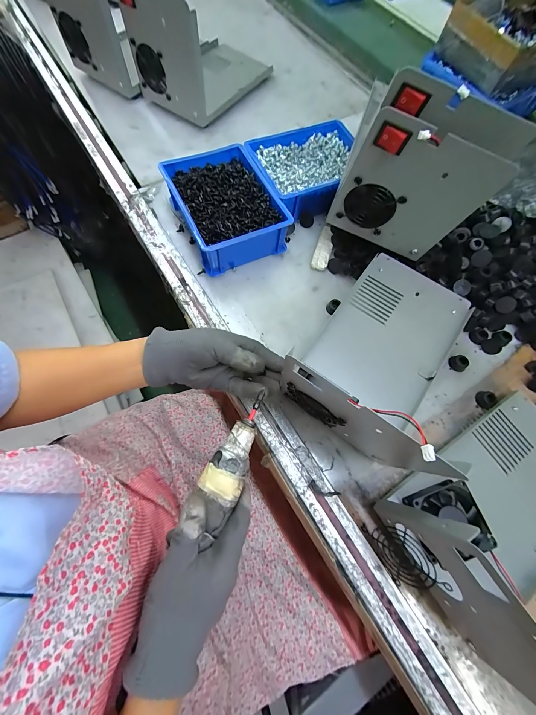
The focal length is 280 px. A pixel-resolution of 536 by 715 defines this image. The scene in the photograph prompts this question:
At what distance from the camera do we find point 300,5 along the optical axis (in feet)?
2.72

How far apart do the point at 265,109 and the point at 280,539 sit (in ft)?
2.84

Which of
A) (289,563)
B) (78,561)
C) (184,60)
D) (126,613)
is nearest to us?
(78,561)

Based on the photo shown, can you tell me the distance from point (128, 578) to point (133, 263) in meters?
1.30

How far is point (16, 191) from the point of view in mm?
842

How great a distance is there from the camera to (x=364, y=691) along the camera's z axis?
0.46m

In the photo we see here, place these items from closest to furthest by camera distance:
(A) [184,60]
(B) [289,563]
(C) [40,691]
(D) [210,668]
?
(C) [40,691] → (D) [210,668] → (B) [289,563] → (A) [184,60]

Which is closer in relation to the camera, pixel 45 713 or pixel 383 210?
pixel 45 713

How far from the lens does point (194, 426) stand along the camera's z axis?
0.47 m

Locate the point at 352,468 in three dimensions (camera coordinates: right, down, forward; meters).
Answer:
(0.106, 0.139, 0.346)

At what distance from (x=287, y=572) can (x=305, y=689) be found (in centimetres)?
27.0

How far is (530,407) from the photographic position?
1.219ft

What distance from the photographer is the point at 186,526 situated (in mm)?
229

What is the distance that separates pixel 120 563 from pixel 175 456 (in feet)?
0.65

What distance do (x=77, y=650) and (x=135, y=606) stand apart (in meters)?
0.06

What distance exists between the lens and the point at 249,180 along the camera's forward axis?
0.44m

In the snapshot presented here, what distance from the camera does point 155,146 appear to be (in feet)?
1.78

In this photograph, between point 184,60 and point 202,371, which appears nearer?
point 202,371

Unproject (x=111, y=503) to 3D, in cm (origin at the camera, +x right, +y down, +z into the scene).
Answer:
(-12.1, 11.3, 21.4)

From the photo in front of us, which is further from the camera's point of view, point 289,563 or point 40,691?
point 289,563

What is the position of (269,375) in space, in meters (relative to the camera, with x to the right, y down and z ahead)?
(0.002, 0.022, 0.348)

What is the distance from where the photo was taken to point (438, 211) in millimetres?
345

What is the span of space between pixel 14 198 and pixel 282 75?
853 millimetres
